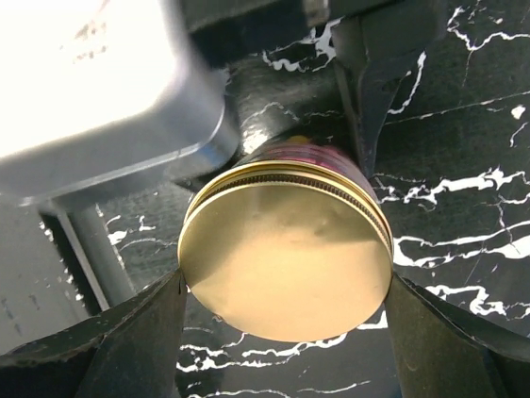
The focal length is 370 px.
Measured across, the gold lid near (286, 250) comes to 0.078 metres.
The gold lid near (286, 250) has a depth from the camera of 0.133 metres.
